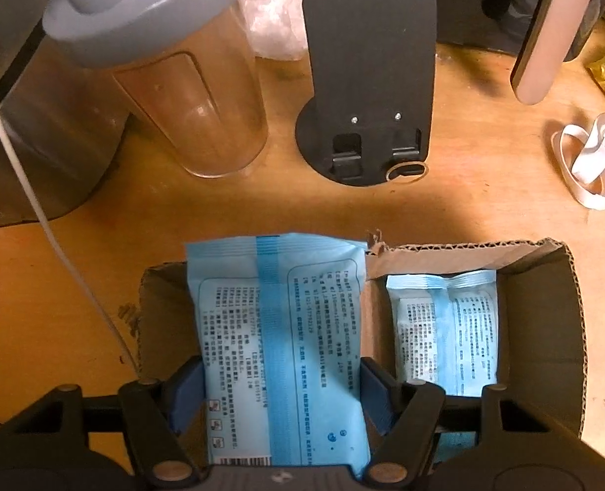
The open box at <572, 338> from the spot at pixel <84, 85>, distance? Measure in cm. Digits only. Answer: 32.0
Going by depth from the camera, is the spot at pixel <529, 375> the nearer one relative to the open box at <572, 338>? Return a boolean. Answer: False
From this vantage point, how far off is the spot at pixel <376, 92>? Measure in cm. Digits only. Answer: 18.1
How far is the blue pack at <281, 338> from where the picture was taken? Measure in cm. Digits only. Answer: 13.2
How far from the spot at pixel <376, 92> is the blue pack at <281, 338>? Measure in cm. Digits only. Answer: 13.4
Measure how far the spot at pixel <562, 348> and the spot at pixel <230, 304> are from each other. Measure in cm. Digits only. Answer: 17.8
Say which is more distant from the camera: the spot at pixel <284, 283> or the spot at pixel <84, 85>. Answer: spot at pixel <84, 85>
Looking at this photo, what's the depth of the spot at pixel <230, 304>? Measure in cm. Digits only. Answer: 13.6
